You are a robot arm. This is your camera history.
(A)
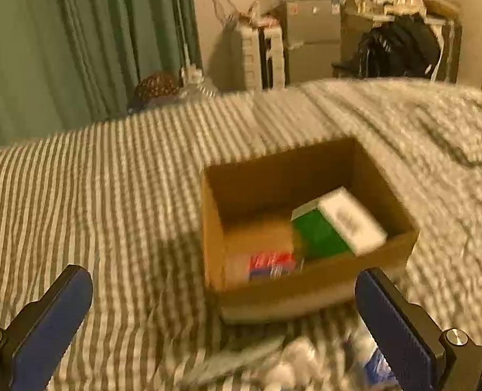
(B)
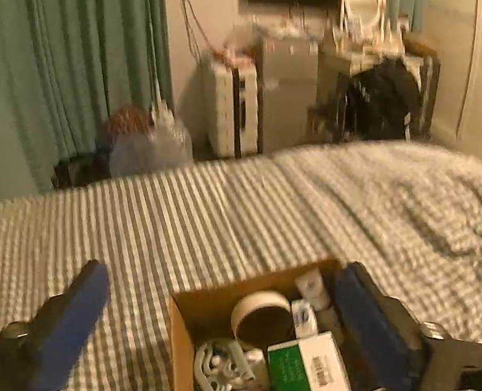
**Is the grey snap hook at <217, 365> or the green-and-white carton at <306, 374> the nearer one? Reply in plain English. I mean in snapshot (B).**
The green-and-white carton is closest.

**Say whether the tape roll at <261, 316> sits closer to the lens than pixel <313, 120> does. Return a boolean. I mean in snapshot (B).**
True

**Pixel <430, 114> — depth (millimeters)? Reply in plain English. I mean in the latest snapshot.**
Maybe 2410 mm.

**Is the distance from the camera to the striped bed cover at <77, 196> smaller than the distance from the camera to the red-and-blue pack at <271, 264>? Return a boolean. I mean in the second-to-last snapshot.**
False

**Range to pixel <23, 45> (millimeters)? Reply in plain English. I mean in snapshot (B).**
Its depth is about 1508 mm.

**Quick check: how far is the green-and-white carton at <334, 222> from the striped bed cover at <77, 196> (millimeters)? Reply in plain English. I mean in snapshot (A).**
About 448 mm, straight-line.

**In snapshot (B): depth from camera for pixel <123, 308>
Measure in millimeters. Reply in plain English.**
Close to 458 mm.

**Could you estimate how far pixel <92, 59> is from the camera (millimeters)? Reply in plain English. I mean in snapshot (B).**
Close to 1927 mm.

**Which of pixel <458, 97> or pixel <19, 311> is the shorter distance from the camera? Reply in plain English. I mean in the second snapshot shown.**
That's pixel <19, 311>.

